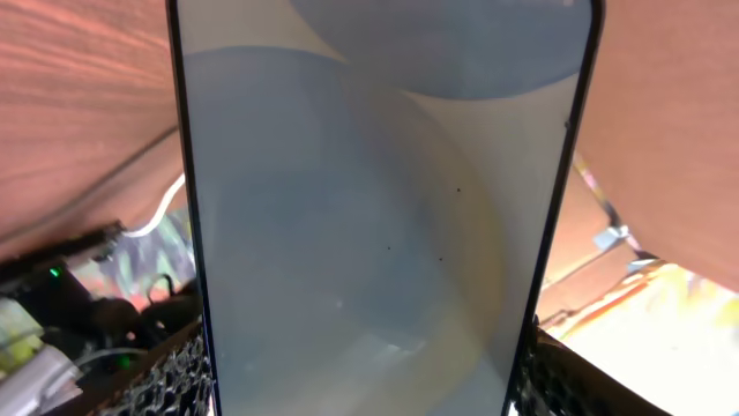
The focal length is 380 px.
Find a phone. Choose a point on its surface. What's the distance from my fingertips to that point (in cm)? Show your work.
Where the fingertips would meet: at (366, 341), depth ≈ 9.5 cm
Phone: at (381, 113), depth ≈ 7.3 cm
Forward = object depth − fingertip depth = 7.3 − 9.5 = -2.2 cm
Right of the fingertips ≈ 0.3 cm
Down from the fingertips ≈ -5.2 cm
Distance = √(forward² + right² + down²) = √((-2.2)² + 0.3² + (-5.2)²) = 5.7 cm
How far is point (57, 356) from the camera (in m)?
0.467
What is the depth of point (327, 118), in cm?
7.3
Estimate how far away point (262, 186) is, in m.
0.077
